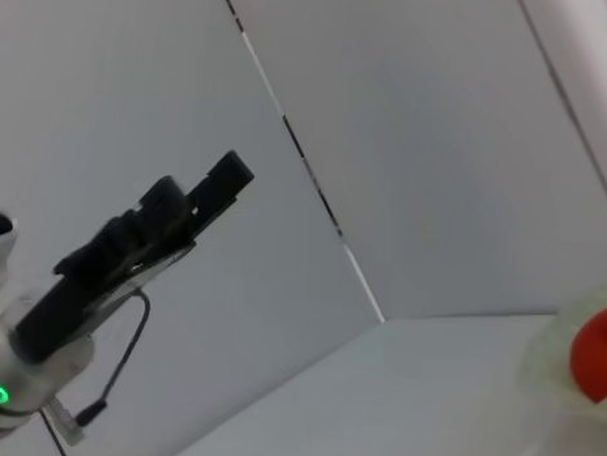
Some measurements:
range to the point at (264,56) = 93.1 cm.
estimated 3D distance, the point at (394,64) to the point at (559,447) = 38.7 cm.
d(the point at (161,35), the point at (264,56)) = 12.4 cm.
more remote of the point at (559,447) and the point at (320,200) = The point at (320,200).
